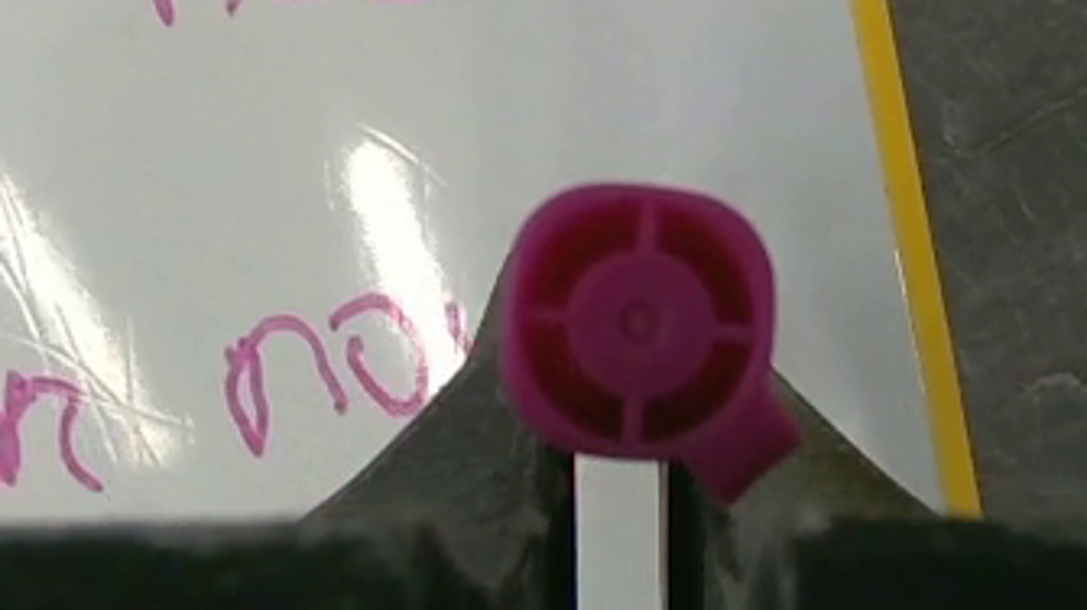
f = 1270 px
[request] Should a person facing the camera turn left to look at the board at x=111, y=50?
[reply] no
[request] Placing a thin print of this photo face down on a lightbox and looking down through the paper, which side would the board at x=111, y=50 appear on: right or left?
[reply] right
